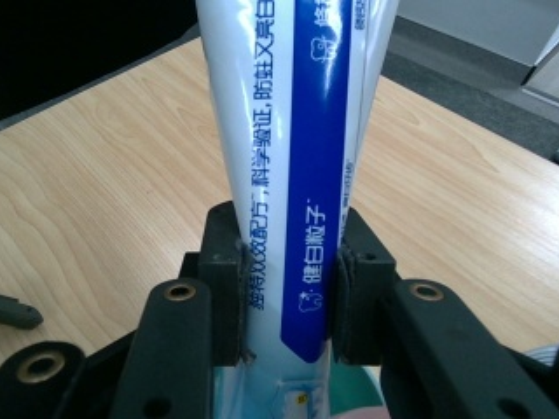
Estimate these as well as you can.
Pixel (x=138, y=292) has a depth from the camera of 0.274 meters.
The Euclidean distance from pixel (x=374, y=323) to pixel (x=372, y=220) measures 0.252 meters.
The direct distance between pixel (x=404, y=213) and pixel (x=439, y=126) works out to 0.122 meters.
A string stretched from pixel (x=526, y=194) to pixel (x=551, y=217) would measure 0.026 meters.
